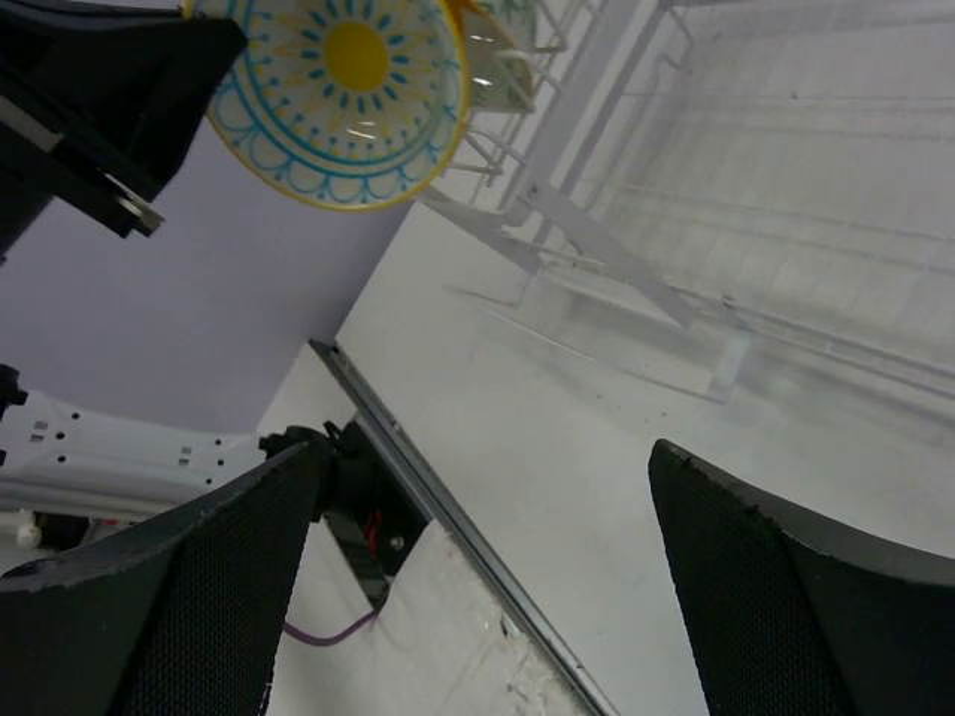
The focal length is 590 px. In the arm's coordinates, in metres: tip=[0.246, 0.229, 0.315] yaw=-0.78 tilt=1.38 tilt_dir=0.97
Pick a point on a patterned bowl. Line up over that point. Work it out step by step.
Patterned bowl: pixel (343, 100)
Going straight down, the gripper lands at: (822, 550)
Gap right in the picture ≈ -0.089 m
Gap up in the picture ≈ 0.185 m
Picture right, in the arm's axes = (cos(yaw), sin(yaw)) = (cos(-0.78), sin(-0.78)) = (0.711, -0.703)
Picture up, in the arm's axes = (-sin(yaw), cos(yaw)) = (0.703, 0.711)
Move = gap right * picture right + gap up * picture up = -0.089 * (0.711, -0.703) + 0.185 * (0.703, 0.711) = (0.067, 0.194) m
Goal = tip + move = (0.246, 0.229) + (0.067, 0.194) = (0.313, 0.423) m
Length of the move = sqrt(0.067^2 + 0.194^2) = 0.205 m
Lined up already (within 0.02 m)? 0.205 >= 0.02, so no
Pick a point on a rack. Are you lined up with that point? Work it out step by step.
Rack: pixel (724, 178)
Going straight down, the gripper lands at: (822, 550)
Gap right in the picture ≈ -0.009 m
Gap up in the picture ≈ 0.286 m
Picture right, in the arm's axes = (cos(yaw), sin(yaw)) = (cos(-0.78), sin(-0.78)) = (0.711, -0.703)
Picture up, in the arm's axes = (-sin(yaw), cos(yaw)) = (0.703, 0.711)
Move = gap right * picture right + gap up * picture up = -0.009 * (0.711, -0.703) + 0.286 * (0.703, 0.711) = (0.195, 0.210) m
Goal = tip + move = (0.246, 0.229) + (0.195, 0.210) = (0.441, 0.439) m
Length of the move = sqrt(0.195^2 + 0.210^2) = 0.287 m
Lined up (within 0.02 m)? 0.287 >= 0.02, so no
